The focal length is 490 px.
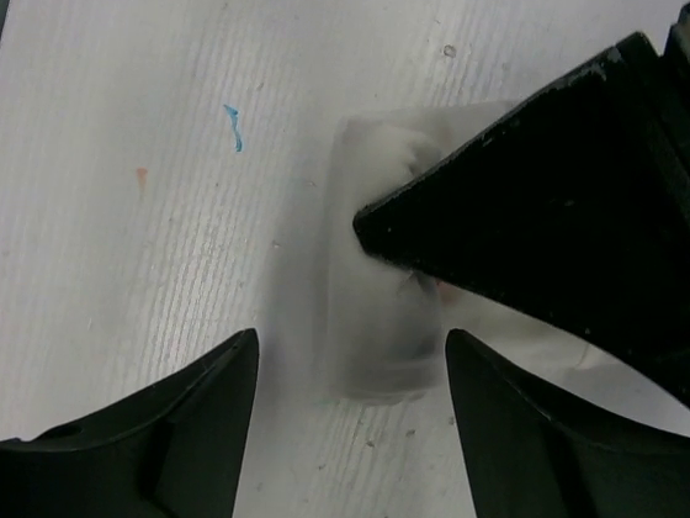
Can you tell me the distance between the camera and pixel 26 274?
6.69 inches

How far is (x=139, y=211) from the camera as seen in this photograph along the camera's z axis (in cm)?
17.0

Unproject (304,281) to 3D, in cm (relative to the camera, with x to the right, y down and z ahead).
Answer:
(-1.4, 0.8, 17.5)

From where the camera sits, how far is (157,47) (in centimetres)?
16.5

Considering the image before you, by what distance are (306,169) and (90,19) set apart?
88 mm

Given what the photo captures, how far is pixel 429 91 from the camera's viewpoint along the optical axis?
0.559ft

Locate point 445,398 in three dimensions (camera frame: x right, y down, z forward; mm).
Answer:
(38, 52, 182)

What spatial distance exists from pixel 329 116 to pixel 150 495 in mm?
130

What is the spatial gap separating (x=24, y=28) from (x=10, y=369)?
0.385 ft

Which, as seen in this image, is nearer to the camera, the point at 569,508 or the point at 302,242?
the point at 569,508

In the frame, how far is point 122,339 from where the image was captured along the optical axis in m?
0.17

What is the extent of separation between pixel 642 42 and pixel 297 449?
16.2cm

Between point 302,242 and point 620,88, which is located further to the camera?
point 302,242

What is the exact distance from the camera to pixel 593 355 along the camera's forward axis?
18.2 centimetres

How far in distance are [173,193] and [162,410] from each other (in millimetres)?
103

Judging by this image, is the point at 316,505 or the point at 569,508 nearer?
the point at 569,508

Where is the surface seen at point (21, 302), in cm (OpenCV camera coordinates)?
(-11.3, 1.5, 17.1)

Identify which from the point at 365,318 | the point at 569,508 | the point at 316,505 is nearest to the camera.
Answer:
the point at 569,508

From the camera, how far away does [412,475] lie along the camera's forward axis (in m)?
0.18

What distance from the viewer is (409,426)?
18.2 cm

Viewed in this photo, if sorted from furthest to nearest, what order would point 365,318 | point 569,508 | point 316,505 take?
point 316,505 > point 365,318 > point 569,508

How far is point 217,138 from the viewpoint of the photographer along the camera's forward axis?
16.8cm

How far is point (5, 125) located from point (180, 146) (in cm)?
5.9
